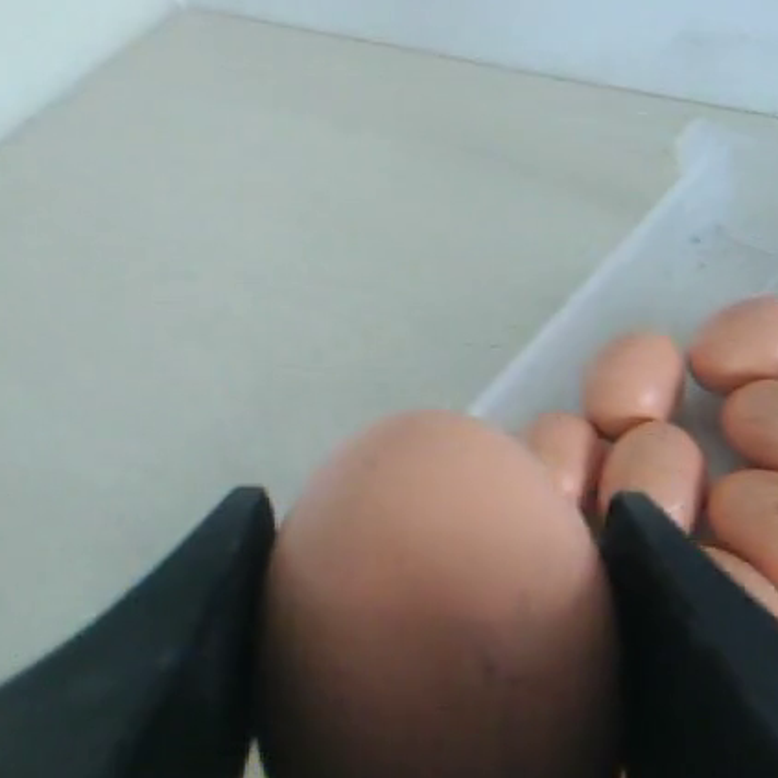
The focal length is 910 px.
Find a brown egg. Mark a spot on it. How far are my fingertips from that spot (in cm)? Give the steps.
Where the fingertips would meet: at (443, 553), depth ≈ 12.0 cm
Brown egg: at (439, 635), depth ≈ 8.8 cm
Ahead = object depth − fingertip depth = 8.8 − 12.0 = -3.2 cm
Right of the fingertips ≈ 0.0 cm
Down from the fingertips ≈ -0.1 cm
Distance = √(ahead² + right² + down²) = √((-3.2)² + 0.0² + (-0.1)²) = 3.2 cm
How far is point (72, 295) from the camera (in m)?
0.633
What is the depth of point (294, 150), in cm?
69.5
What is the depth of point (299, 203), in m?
0.645
